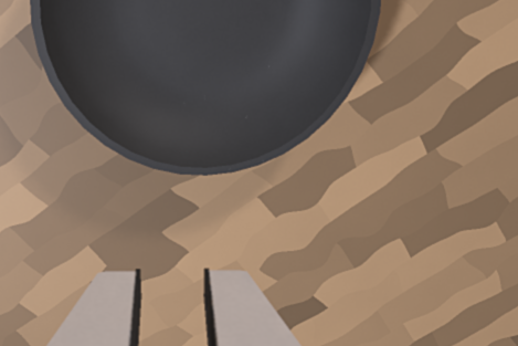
Input: 65 mm forward along the gripper axis — would that still leave it short of the bowl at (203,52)?
a: Yes
b: No
Output: a
Input: Along the approach axis only, how far from the fingertips to the surface at (300,153)?
a: 353 mm
b: 131 mm
c: 581 mm
d: 215 mm
Output: b
Input: Which way must you shift to be aligned with the bowl: left or right?
a: left
b: right
Output: b
Input: how far left or right do the fingers have to go to be in line with the surface at (300,153)
a: 50 mm to the left
b: 50 mm to the right
Output: b
Input: vertical distance from gripper axis to the bowl (tool frame)?
Output: 7 mm up
